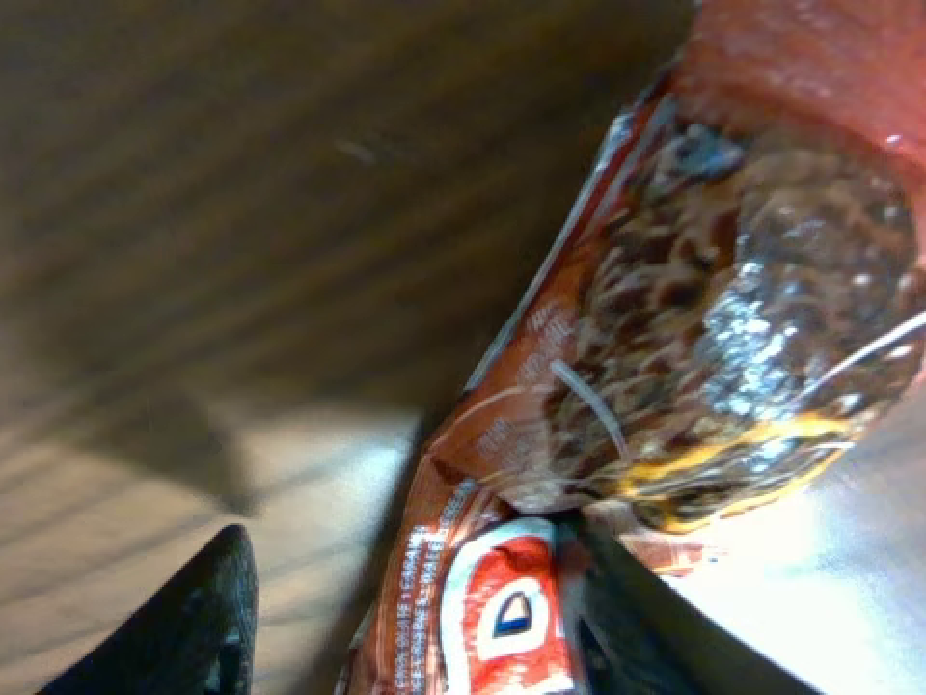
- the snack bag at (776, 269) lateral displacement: right by 4 cm
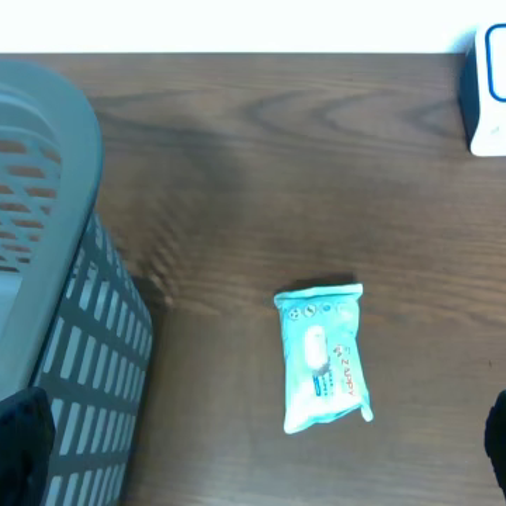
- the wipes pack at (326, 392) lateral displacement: right by 5 cm
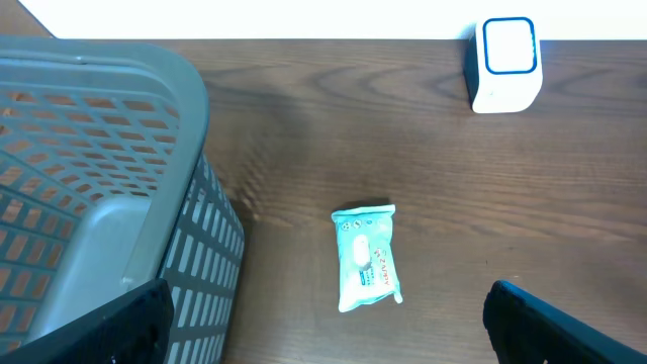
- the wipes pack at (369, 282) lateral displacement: right by 5 cm
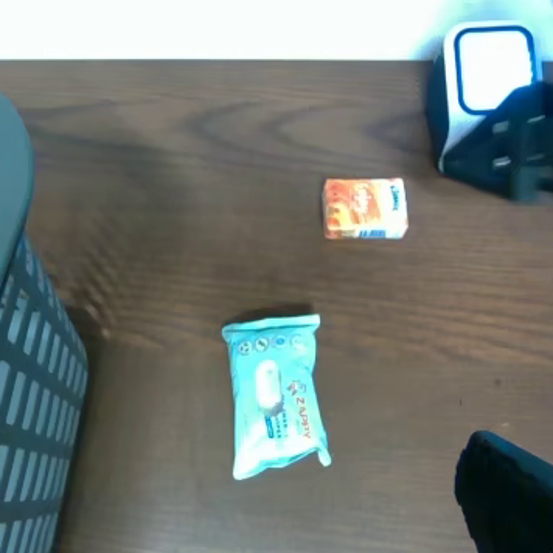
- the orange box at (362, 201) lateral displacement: right by 14 cm
